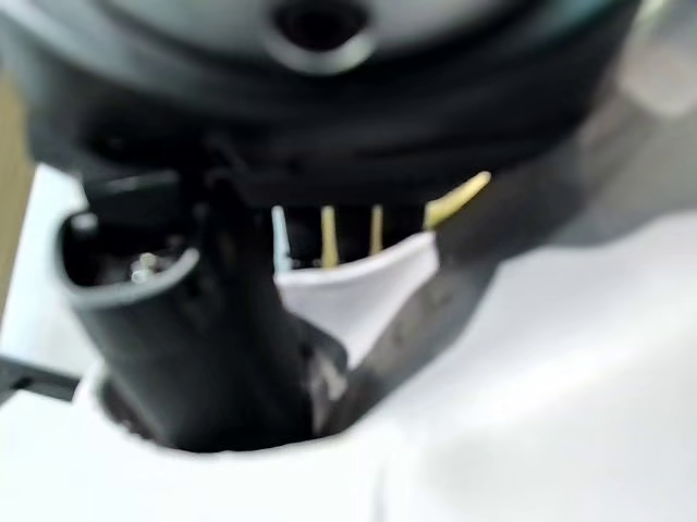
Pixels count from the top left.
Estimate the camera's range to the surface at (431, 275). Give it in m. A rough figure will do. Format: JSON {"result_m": 0.10}
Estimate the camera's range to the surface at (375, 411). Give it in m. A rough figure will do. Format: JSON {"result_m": 0.08}
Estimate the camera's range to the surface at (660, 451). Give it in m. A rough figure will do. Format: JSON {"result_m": 0.06}
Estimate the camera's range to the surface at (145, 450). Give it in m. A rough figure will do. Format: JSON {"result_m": 0.07}
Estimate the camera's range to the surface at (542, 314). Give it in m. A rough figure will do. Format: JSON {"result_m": 0.09}
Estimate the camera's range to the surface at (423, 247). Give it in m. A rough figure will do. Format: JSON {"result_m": 0.10}
